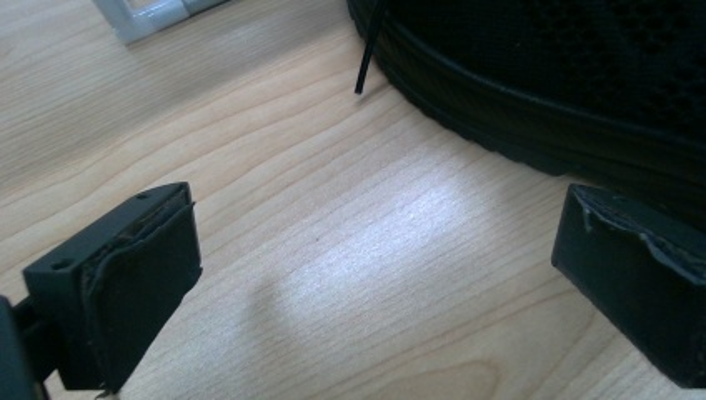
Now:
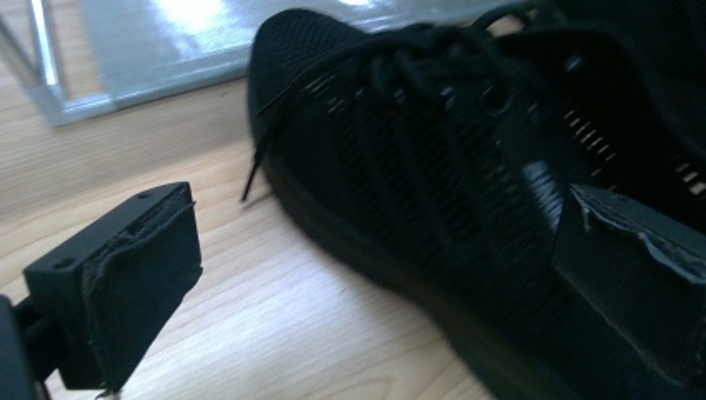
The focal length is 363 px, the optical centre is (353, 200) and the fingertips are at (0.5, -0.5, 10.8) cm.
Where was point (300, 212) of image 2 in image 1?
[439, 93]
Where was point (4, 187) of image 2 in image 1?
[91, 112]
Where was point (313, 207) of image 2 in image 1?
[460, 78]
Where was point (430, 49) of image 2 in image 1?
out of view
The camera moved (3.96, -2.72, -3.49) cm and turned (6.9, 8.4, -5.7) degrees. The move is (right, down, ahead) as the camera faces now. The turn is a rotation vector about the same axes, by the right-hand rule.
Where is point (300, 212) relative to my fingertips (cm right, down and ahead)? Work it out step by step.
In image 1: (439, 93)
Lens distortion: small
Without the rotation = (439, 93) rotated by (-6.9, -8.4, 5.7) degrees = (390, 147)
Parallax in x = 390 − 300 = 90 px
Pixels from centre = 390 − 353 = 37 px
Depth = (focal length × move right − pixels from centre × move ahead) ÷ parallax = (363 × 3.96 − 37 × (-3.49)) ÷ 90 = (1437.48 − (-129.13)) ÷ 90 = 1566.61 ÷ 90 = 17.4 cm
Right of the camera = (x − centre x) × depth ÷ focal length = (300 − 353) × 17.4 ÷ 363 = -2.5 cm
Down from the camera = (y − centre y) × depth ÷ focal length = (212 − 200) × 17.4 ÷ 363 = 0.6 cm
From the fingertips = (right, down, depth) − fingertips = (-2.5, 0.6, 17.4) − (0.5, -0.5, 10.8) = (-3.0, 1.1, 6.6) cm
Is that point where the fingertips would close? no
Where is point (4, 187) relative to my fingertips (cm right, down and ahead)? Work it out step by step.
In image 1: (91, 112)
Lens distortion: small
Without the rotation = (91, 112) rotated by (-6.9, -8.4, 5.7) degrees = (19, 118)
Parallax in y = 118 − 187 = -69 px
Pixels from centre = 118 − 200 = -82 px
Depth = (focal length × move down − pixels from centre × move ahead) ÷ parallax = (363 × (-2.72) − (-82) × (-3.49)) ÷ (-69) = (-987.36 − 286.18) ÷ (-69) = -1273.54 ÷ (-69) = 18.5 cm
Right of the camera ≈ -18.0 cm
Down from the camera ≈ -0.7 cm
From the fingertips = (right, down, depth) − fingertips = (-18.0, -0.7, 18.5) − (0.5, -0.5, 10.8) = (-18.5, -0.2, 7.7) cm
Is that point where the fingertips would close? no
